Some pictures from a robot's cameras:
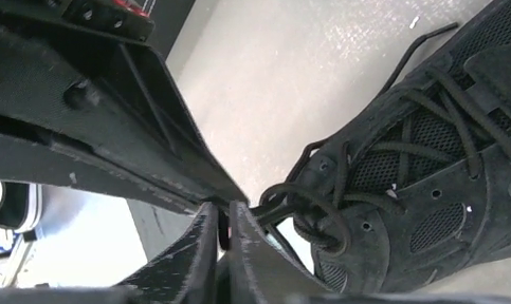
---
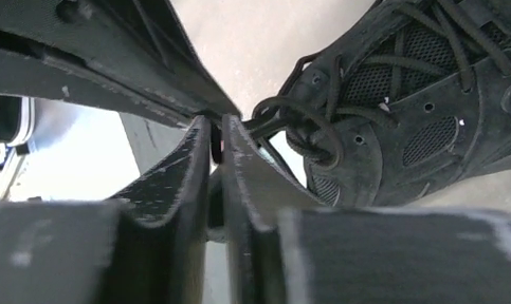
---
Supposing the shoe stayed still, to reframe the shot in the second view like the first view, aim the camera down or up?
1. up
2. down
1
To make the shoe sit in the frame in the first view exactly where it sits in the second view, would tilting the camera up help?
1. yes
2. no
2
